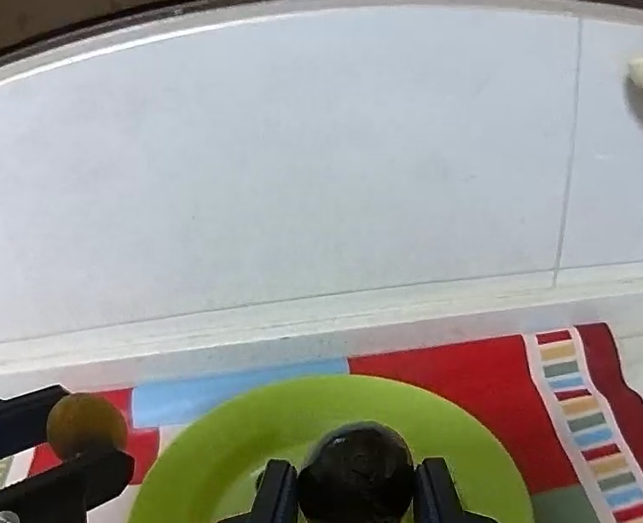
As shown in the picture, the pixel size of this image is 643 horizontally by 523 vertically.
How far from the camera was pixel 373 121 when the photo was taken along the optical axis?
0.972 feet

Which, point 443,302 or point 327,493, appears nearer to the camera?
point 327,493

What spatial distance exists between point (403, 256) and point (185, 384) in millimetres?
173

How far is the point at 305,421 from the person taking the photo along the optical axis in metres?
0.32

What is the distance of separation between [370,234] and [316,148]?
67 mm

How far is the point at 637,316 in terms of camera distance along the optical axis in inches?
14.14

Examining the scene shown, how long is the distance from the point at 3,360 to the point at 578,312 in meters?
0.44

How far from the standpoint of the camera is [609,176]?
1.046 ft

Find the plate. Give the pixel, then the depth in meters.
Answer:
(211, 454), 0.297 meters

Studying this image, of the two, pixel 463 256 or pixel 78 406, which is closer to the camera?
pixel 78 406

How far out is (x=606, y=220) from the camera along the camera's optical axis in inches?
13.20

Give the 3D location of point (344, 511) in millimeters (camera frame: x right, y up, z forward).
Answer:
(4, -51, 100)

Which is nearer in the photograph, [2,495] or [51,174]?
[2,495]

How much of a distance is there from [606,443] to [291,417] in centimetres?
20.3

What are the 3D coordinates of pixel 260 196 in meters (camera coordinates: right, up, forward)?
(-0.037, 0.039, 0.314)

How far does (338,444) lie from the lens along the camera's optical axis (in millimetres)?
108

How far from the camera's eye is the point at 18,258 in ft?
1.04

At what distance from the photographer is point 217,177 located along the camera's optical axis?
1.003 feet
